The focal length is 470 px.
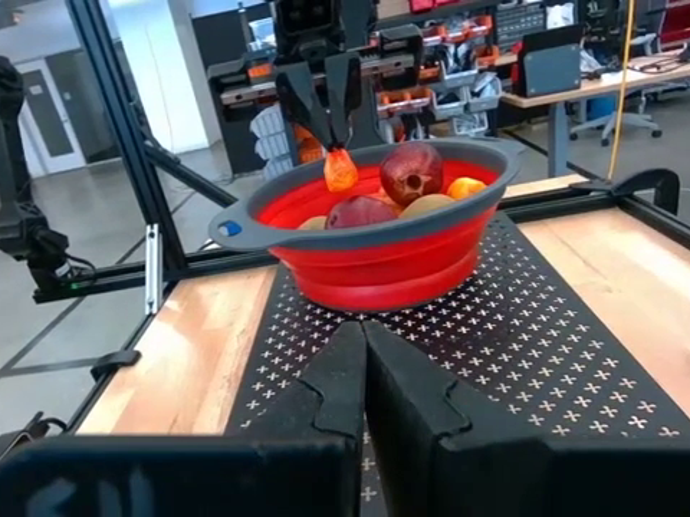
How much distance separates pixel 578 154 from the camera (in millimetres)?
3695

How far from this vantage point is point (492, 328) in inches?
11.49

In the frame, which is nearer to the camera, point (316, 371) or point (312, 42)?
point (316, 371)

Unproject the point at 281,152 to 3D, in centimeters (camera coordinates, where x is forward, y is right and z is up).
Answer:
(277.2, -38.9, 63.5)

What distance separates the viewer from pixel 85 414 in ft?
1.634

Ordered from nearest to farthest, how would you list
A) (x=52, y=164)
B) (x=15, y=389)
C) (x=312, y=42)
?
(x=312, y=42), (x=15, y=389), (x=52, y=164)

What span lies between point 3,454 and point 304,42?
44.1 centimetres

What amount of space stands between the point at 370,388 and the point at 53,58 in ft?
19.948

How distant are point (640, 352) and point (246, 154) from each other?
4509 millimetres

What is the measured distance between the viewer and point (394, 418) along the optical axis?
3.03 inches

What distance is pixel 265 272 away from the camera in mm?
762

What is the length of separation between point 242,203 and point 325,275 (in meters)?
0.101

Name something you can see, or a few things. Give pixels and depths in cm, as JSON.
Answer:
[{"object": "red bowl", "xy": [377, 259], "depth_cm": 27.3}, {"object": "desk", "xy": [672, 300], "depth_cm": 50.7}, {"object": "black perforated rack", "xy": [542, 352], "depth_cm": 26.3}]

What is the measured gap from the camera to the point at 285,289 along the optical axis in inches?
14.95

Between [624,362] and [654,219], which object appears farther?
[654,219]

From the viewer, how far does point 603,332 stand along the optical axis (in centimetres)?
27.2

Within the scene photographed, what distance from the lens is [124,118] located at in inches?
26.62

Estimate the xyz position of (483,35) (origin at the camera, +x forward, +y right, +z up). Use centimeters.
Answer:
(213.6, 62.4, 101.2)
